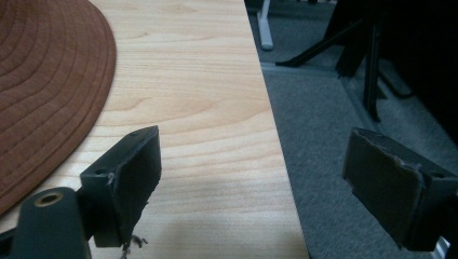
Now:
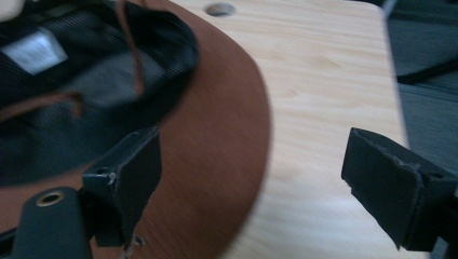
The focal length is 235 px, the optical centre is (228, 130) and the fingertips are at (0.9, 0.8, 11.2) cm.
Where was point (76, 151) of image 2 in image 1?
out of view
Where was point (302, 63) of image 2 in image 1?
[157, 10]
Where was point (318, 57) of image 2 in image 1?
[174, 5]
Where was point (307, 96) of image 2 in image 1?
[160, 35]
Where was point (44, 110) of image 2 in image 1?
out of view
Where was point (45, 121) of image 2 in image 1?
out of view
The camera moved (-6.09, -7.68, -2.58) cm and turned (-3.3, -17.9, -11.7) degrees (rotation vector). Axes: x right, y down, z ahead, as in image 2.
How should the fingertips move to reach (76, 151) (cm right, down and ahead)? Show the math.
Same point in image 1: out of view, so can't triangulate
Estimated depth ≈ 21.0 cm
Right of the camera = (x - centre x) × depth / focal length = (76 - 228) × 21.0 / 235 = -13.6 cm
Down from the camera = (y - centre y) × depth / focal length = (151 - 130) × 21.0 / 235 = 1.9 cm
From the fingertips = (right, down, depth) - fingertips = (-13.6, 1.9, 21.0) - (0.9, 0.8, 11.2) = (-14.5, 1.1, 9.8) cm
Between the fingers? no
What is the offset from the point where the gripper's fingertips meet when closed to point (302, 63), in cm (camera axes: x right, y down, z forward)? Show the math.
Same point in image 1: (157, 10)
Lens distortion: small
With the camera's turn undone = (157, 10) rotated by (3.3, 17.9, 11.7) degrees = (258, -9)
Shift in y = -9 - 63 = -72 px
Pixels from centre = -9 - 130 = -139 px
Depth = (focal length × move down - pixels from centre × move ahead) / shift = (235 × (-7.68) - (-139) × (-2.58)) / (-72) = (-1804.8 - 358.62) / (-72) = -2163.42 / (-72) = 30.0 cm
Right of the camera ≈ 9.6 cm
Down from the camera ≈ -8.6 cm
From the fingertips = (right, down, depth) - fingertips = (9.6, -8.6, 30.0) - (0.9, 0.8, 11.2) = (8.7, -9.4, 18.8) cm
Between the fingers? no
